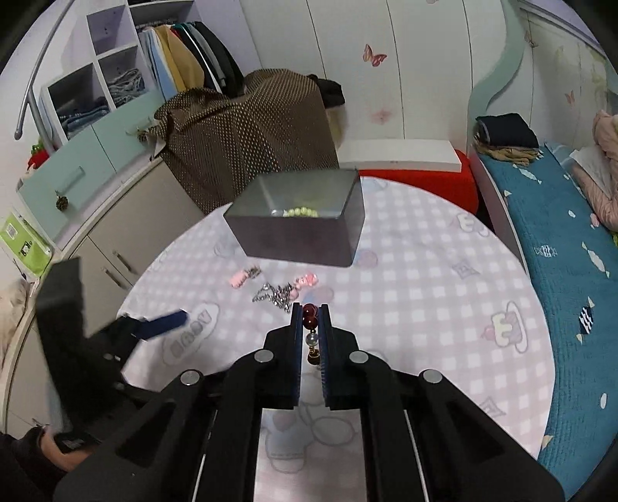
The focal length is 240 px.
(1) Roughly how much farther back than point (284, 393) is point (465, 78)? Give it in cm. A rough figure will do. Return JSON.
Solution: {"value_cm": 70}
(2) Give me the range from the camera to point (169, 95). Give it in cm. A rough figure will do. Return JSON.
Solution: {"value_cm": 75}
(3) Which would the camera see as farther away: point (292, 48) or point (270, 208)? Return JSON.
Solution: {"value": "point (292, 48)"}
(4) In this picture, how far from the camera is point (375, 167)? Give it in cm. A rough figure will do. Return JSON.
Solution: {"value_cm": 106}
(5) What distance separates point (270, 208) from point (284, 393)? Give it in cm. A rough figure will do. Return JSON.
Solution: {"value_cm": 31}
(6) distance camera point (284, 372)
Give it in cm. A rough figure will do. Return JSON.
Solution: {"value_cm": 7}
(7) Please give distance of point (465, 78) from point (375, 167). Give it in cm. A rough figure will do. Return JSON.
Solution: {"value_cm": 74}
